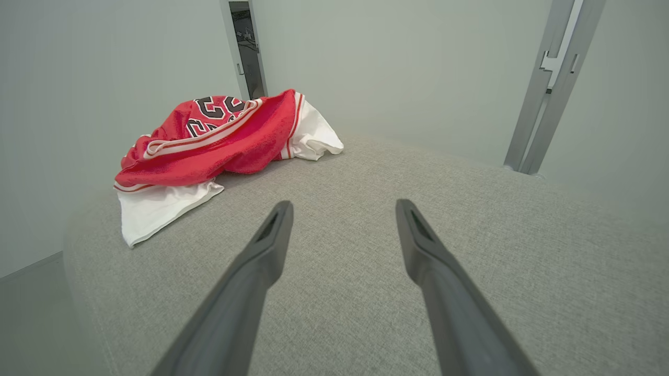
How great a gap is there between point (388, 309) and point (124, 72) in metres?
0.880

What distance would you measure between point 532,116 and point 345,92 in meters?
0.547

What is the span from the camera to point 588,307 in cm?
18.5

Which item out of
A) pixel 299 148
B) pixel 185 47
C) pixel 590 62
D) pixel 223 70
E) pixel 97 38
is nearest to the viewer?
pixel 299 148

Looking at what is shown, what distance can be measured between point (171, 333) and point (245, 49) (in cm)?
120.4

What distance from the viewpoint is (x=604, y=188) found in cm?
53.5

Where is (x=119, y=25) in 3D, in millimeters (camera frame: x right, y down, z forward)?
(-556, -418, 638)

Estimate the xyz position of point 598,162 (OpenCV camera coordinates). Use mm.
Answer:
(562, -52, 525)

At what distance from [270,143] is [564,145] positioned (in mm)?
630

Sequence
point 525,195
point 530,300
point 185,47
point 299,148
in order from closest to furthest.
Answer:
point 530,300
point 525,195
point 299,148
point 185,47

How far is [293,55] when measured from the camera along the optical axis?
97.4 cm

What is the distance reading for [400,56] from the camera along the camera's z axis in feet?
2.342

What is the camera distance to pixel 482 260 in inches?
8.99

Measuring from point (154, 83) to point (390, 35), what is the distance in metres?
0.691

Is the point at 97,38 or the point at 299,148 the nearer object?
the point at 299,148

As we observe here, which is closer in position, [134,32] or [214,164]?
[214,164]

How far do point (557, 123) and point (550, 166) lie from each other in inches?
4.04

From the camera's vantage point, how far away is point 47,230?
0.682 metres

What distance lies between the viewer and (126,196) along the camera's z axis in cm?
35.9

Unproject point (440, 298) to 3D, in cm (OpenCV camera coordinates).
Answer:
(2.9, 3.0, 6.9)

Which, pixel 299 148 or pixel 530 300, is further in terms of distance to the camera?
pixel 299 148

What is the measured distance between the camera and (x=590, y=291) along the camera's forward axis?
0.196 meters

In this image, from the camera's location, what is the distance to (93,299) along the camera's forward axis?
0.251m
